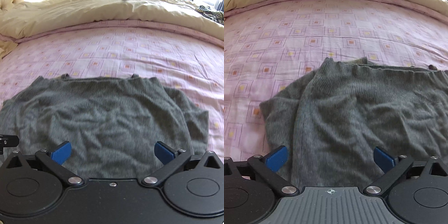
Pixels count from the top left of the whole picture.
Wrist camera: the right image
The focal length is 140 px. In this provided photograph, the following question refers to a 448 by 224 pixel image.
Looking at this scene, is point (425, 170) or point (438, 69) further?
point (438, 69)

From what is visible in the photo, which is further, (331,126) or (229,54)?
(229,54)

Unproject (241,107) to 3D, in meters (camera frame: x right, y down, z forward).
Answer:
(-0.150, -0.008, 0.192)

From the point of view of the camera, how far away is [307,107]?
0.607ft

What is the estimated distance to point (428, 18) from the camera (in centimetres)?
38.8

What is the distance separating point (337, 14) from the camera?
317mm

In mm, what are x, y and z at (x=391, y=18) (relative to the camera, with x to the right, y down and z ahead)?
(164, -275, 332)

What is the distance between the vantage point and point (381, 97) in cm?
20.1

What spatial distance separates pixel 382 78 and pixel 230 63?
0.997 feet

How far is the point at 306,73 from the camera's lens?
8.69 inches

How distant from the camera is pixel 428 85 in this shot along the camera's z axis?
0.717 feet

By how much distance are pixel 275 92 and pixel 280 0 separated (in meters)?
0.411

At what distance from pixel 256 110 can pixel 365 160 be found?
0.553ft

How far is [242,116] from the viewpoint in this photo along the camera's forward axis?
0.186 metres

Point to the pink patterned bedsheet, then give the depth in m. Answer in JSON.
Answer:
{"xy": [274, 44], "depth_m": 0.255}

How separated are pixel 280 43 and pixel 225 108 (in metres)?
0.166

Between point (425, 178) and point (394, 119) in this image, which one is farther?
point (394, 119)

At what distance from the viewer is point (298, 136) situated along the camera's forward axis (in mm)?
164

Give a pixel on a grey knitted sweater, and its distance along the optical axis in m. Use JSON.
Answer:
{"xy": [371, 109], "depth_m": 0.191}
